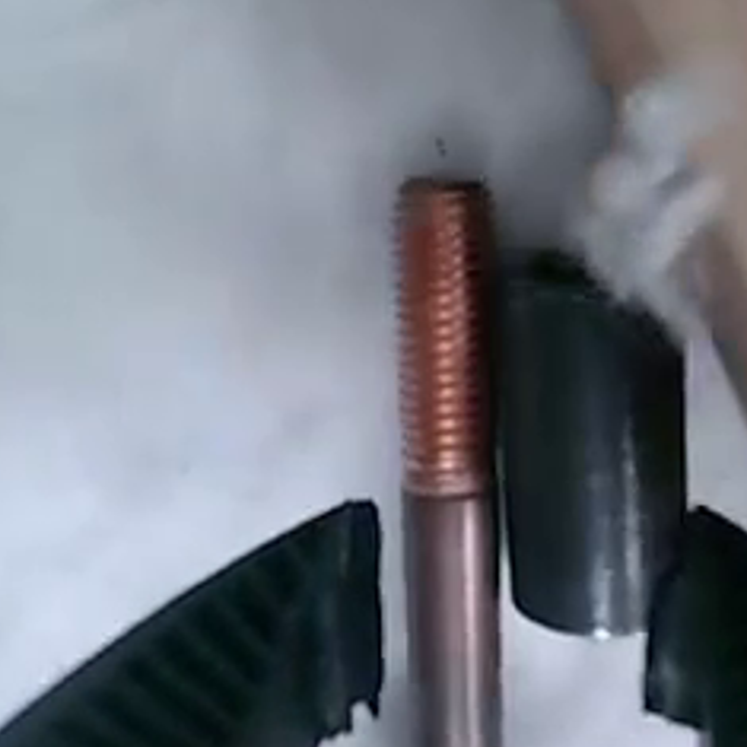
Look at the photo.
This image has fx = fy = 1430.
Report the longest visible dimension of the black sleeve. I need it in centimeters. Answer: 3.2
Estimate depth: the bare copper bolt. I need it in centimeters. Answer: 13.5
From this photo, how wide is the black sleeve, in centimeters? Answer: 1.7
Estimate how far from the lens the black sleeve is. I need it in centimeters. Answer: 12.6
